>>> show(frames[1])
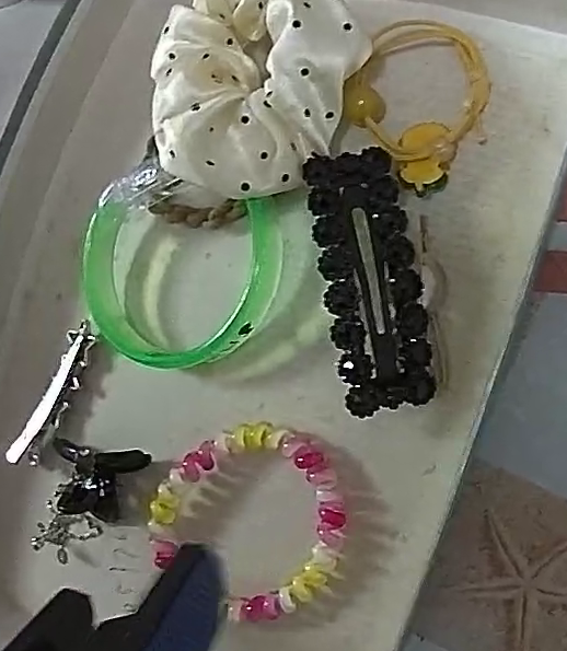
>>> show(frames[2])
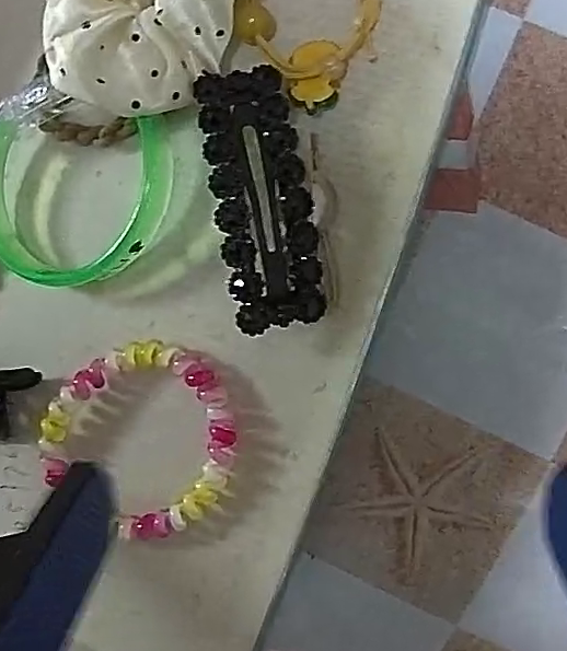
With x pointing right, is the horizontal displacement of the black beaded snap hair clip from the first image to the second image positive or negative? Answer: negative
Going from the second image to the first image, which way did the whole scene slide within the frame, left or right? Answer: right
